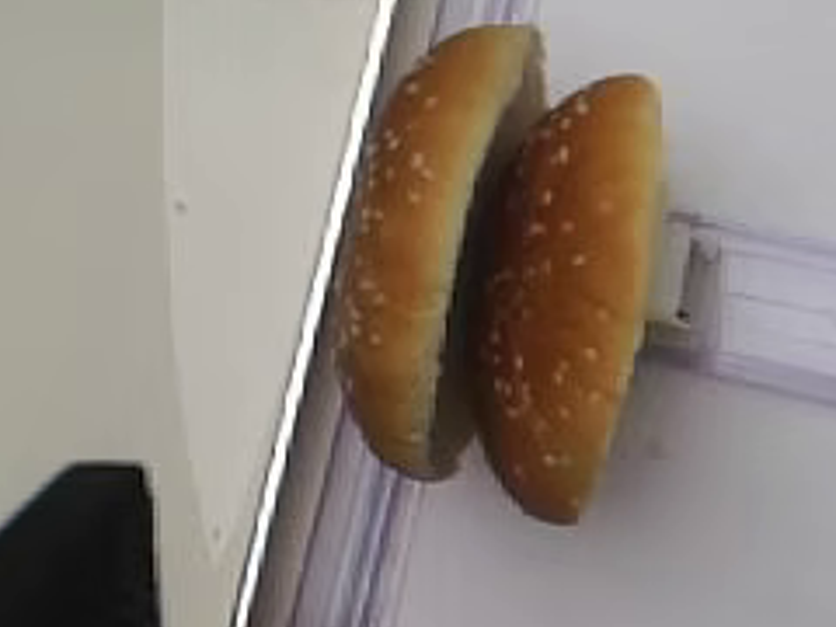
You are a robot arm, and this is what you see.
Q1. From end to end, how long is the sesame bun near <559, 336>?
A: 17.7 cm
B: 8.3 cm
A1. B

